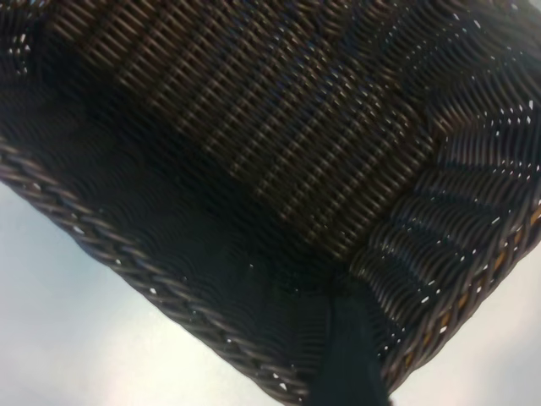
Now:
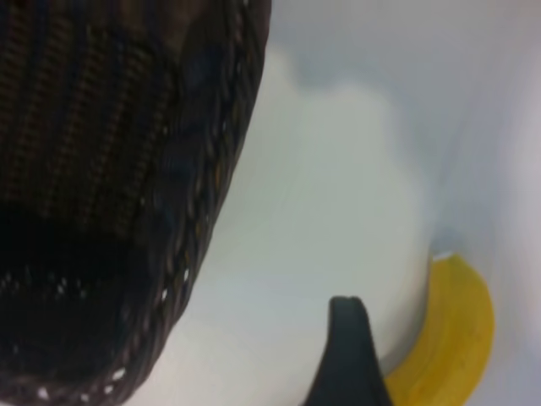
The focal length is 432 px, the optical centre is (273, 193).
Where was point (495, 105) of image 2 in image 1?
out of view
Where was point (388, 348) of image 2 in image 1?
out of view
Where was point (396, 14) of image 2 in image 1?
out of view
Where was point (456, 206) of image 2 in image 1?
out of view
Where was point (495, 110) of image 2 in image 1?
out of view
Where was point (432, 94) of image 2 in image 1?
out of view
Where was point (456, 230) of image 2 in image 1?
out of view
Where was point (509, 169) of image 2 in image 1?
out of view
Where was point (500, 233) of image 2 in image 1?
out of view
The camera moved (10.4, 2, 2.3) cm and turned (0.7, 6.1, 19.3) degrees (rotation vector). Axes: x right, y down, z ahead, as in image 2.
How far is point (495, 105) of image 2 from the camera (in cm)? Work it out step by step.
Match in image 1: out of view, so can't triangulate
Depth by eye: about 29.8 cm
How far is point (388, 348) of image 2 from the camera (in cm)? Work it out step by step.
Match in image 1: out of view, so can't triangulate
Depth by eye: about 29.8 cm
